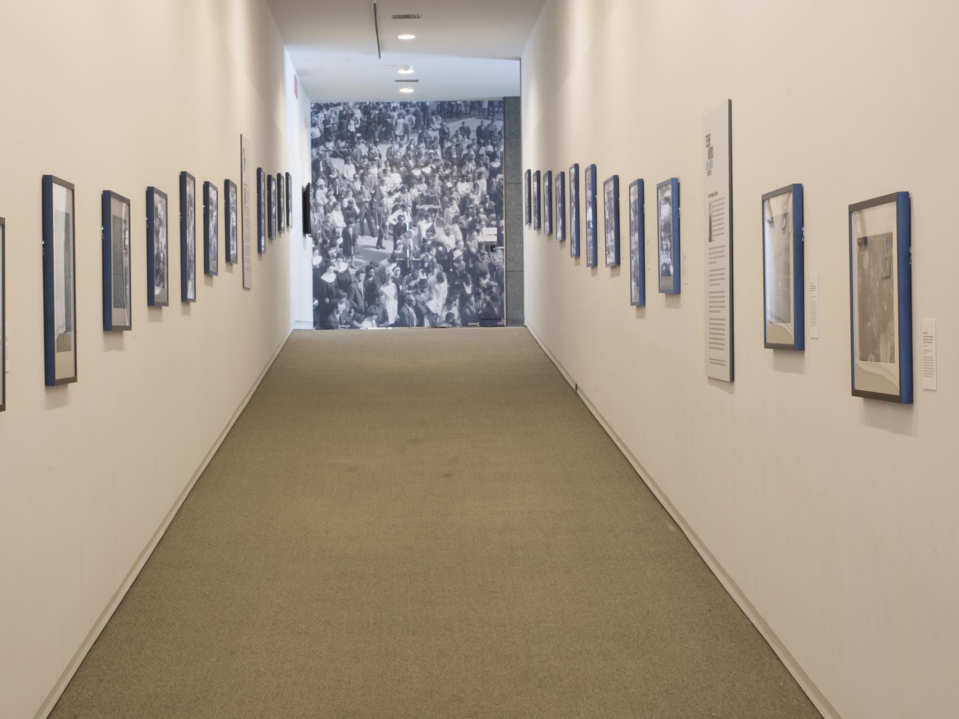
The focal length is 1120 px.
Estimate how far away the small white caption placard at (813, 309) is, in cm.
402.7
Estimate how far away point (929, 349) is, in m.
3.055
